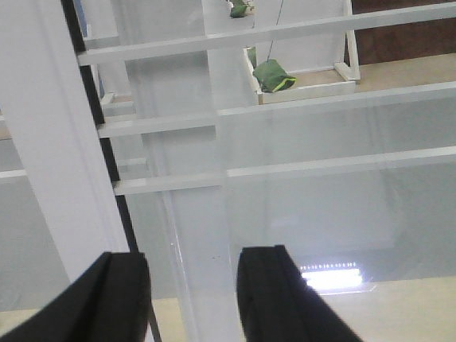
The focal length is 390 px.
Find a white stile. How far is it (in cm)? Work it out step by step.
Location: (35, 119)
Edge pixels: (14, 141), (92, 119)
Span in the image = √((92 − 14)² + (141 − 119)²) = 81 px
Actual span ≈ 7.3 cm
Depth = focal length × actual span / span in the image = 390 × 7.3 / 81 = 35.1 cm
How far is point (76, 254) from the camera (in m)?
0.458
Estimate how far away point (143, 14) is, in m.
0.336
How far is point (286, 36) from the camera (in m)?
0.340
